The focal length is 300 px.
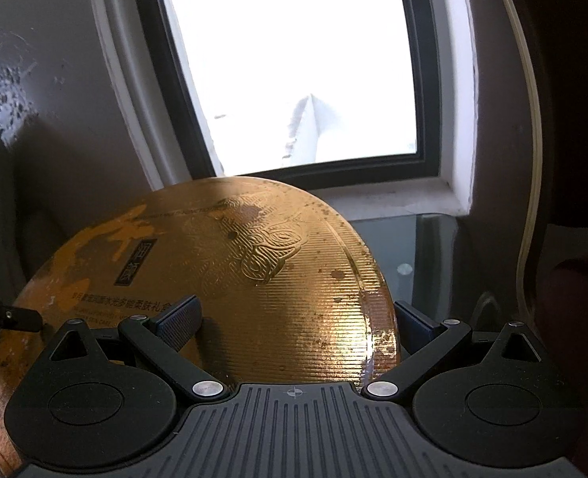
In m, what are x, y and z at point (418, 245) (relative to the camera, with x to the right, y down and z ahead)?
(0.176, 0.008, 0.396)

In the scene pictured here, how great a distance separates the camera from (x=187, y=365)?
6.9cm

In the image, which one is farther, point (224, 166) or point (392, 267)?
point (224, 166)

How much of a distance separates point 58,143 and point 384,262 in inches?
23.56

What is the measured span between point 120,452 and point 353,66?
1.605 feet

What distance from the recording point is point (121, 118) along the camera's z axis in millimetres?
378

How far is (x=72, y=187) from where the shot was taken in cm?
46.2

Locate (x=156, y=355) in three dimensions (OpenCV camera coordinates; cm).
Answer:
(-3.8, 3.2, 7.2)

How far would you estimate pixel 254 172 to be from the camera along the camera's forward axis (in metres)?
0.543

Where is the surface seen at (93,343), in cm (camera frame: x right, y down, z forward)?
(-5.9, 3.0, 6.9)

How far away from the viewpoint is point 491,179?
0.321m

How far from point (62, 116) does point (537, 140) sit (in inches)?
27.09

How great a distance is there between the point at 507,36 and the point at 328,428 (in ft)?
1.224

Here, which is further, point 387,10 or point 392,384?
point 387,10

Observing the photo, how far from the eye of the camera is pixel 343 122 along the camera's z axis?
46.2 centimetres

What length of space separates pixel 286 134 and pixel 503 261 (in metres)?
0.397

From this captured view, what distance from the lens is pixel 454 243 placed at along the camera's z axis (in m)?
0.384

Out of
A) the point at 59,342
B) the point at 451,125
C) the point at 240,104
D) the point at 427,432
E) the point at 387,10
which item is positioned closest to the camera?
the point at 427,432

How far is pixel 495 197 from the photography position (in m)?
0.324

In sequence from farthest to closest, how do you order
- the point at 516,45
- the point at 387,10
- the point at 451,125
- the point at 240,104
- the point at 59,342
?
the point at 240,104, the point at 451,125, the point at 387,10, the point at 516,45, the point at 59,342

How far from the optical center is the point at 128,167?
0.425 metres

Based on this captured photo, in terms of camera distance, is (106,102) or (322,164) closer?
(106,102)

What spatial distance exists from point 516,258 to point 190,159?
22.04 inches
